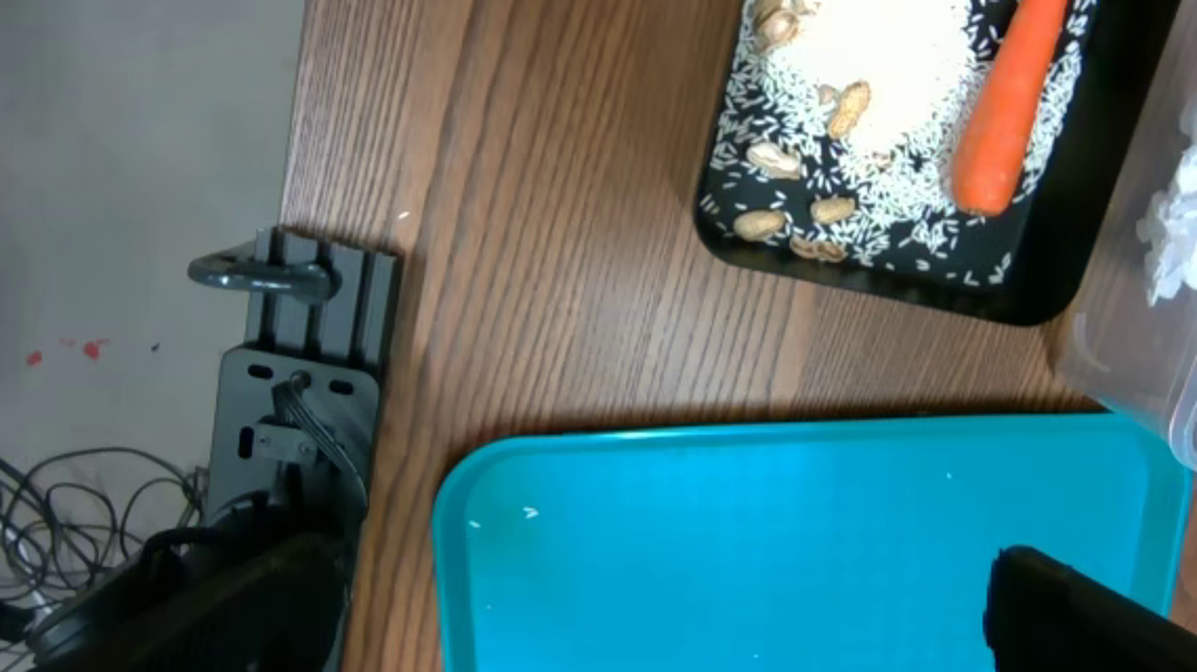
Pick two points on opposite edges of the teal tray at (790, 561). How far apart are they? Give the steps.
Physical span ≈ 41.7 cm
Opposite edges: (435, 560), (1177, 560)
Span in the image = 1177 - 435 = 742 px
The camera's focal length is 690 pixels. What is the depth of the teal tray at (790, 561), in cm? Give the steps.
Depth = focal length · physical span / span in the image = 690 · 41.7 / 742 = 38.8 cm
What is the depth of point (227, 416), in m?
0.306
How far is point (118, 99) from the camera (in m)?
1.015
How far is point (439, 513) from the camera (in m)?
0.345
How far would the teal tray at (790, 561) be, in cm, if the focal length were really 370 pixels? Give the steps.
Depth = focal length · physical span / span in the image = 370 · 41.7 / 742 = 20.8 cm
